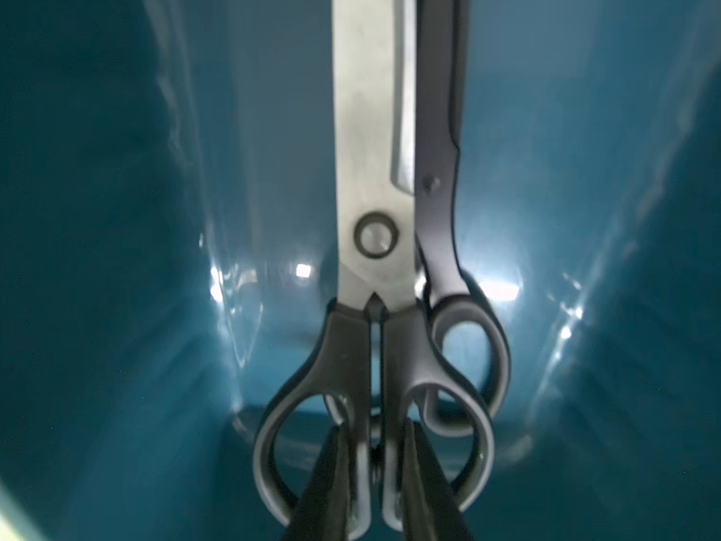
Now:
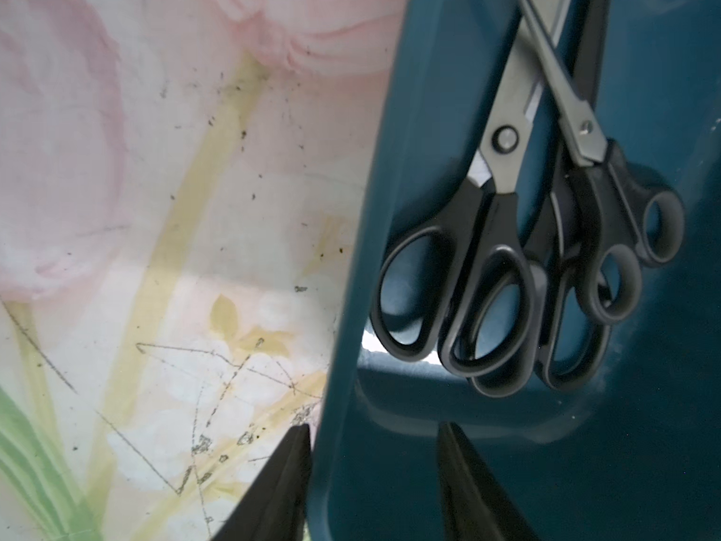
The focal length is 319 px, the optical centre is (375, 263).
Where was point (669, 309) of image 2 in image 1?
[639, 331]
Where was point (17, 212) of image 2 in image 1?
out of view
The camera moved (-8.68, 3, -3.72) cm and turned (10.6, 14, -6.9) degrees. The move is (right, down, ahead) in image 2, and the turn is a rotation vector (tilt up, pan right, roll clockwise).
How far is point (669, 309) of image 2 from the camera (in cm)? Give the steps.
Same point in image 1: (639, 331)
Lens distortion: small
Corrected for the turn = (639, 331) rotated by (-10.6, -14, 6.9) degrees = (527, 405)
Shift in x = 527 - 669 = -142 px
Pixels from centre = 527 - 375 = 152 px
Depth = (focal length * move right - pixels from centre * move ahead) / shift = (319 * (-8.68) - 152 * (-3.72)) / (-142) = (-2768.92 - (-565.44)) / (-142) = -2203.48 / (-142) = 15.5 cm
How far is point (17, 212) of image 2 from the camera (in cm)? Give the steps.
Same point in image 1: out of view, so can't triangulate
Depth: about 11.5 cm
